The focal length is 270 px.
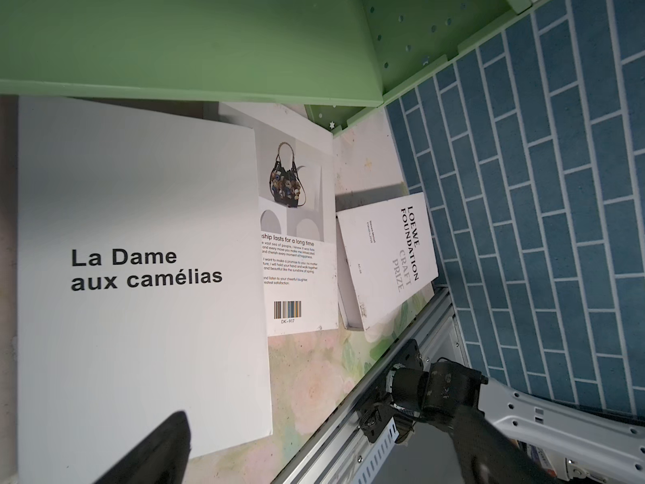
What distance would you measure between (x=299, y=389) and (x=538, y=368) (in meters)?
0.601

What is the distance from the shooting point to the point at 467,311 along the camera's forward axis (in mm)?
690

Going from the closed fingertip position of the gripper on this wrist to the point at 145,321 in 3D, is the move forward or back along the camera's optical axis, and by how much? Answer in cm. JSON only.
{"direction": "forward", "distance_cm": 12.0}

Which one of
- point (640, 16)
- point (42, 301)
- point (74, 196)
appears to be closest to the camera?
point (42, 301)

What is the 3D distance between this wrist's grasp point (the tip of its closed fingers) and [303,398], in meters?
0.305

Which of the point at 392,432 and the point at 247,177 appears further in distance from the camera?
the point at 392,432

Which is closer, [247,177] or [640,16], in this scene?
[247,177]

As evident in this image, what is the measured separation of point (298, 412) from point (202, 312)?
0.208m

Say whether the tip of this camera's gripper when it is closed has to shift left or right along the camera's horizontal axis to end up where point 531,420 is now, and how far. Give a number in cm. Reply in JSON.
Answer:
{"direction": "right", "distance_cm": 26.0}

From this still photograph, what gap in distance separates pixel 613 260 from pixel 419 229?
33.2 cm

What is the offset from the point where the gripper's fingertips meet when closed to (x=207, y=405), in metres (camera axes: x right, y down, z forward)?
(-0.095, 0.070, 0.128)

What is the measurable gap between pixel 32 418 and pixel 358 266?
353mm

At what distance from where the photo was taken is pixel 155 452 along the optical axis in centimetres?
6.9

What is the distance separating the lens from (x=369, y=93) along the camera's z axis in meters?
0.338

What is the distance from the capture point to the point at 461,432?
0.272 feet

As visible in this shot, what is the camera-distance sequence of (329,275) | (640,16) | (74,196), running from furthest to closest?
1. (640,16)
2. (329,275)
3. (74,196)

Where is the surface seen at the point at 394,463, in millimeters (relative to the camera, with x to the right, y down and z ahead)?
(130, 369, 454)

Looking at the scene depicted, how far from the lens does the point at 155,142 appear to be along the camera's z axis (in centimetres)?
23.3

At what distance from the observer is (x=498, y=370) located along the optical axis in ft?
2.226

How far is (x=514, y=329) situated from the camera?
2.048ft

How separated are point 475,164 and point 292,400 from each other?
1.836 ft

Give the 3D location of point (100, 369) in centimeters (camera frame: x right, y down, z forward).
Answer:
(-16.1, 8.7, 19.0)

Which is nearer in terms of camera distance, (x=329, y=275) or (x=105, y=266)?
(x=105, y=266)

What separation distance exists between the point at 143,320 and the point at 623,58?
697mm

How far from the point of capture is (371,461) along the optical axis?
0.416m

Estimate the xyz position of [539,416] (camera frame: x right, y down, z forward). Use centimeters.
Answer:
(26.9, 20.1, 31.9)

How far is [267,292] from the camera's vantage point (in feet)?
0.979
